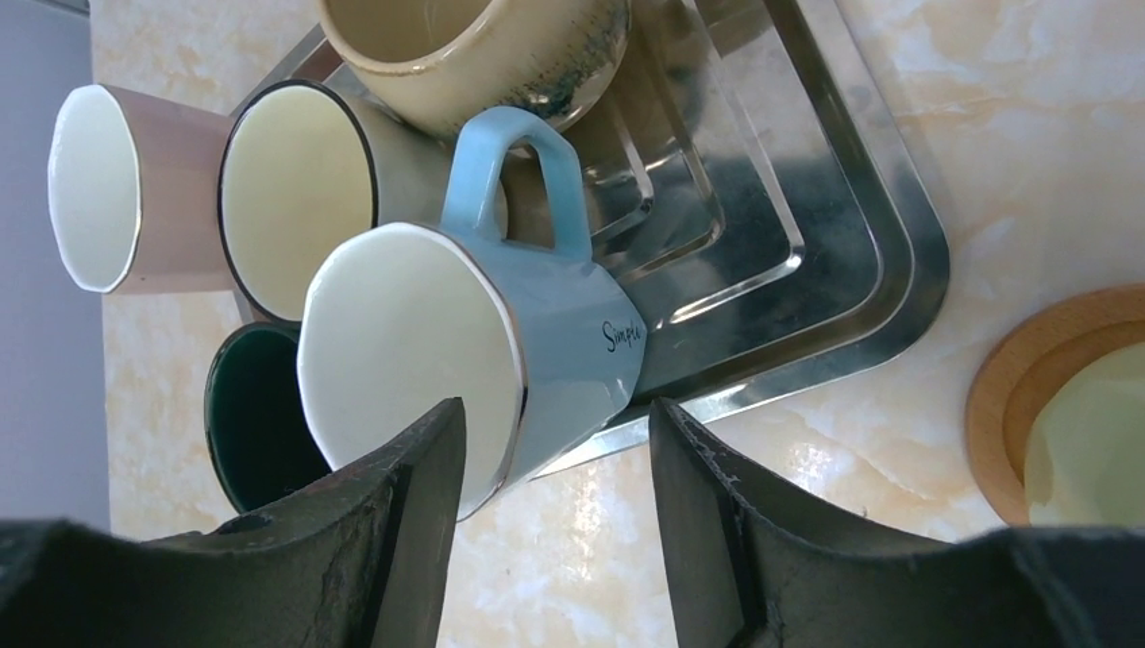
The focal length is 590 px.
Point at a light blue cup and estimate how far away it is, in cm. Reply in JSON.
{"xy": [388, 347], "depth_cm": 17.1}
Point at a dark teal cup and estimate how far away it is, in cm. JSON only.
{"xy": [268, 462], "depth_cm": 25.3}
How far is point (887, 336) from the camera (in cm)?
19.5
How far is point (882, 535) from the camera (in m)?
0.066
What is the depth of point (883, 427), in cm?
20.4
